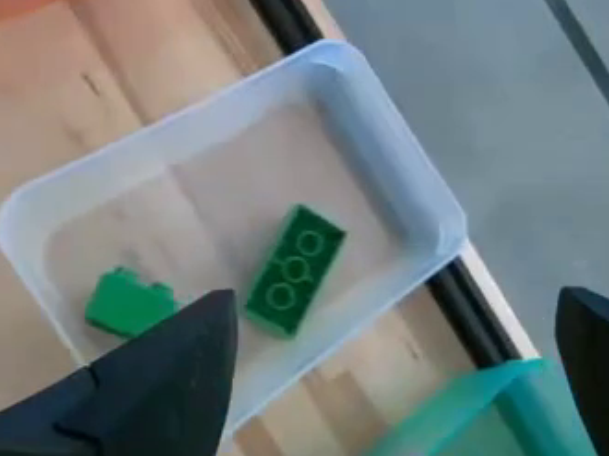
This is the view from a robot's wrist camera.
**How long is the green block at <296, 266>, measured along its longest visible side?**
Around 66 millimeters

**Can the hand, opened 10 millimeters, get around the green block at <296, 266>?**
No

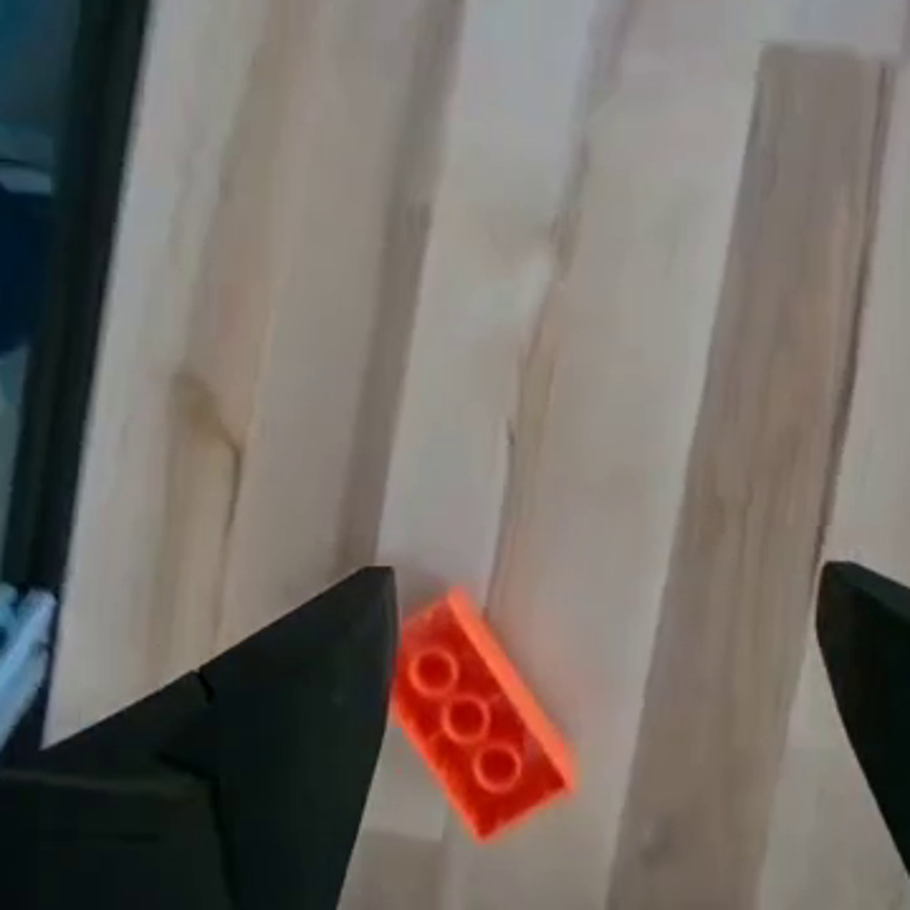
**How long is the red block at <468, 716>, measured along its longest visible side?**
Around 63 millimeters

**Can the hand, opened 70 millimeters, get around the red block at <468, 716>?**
Yes

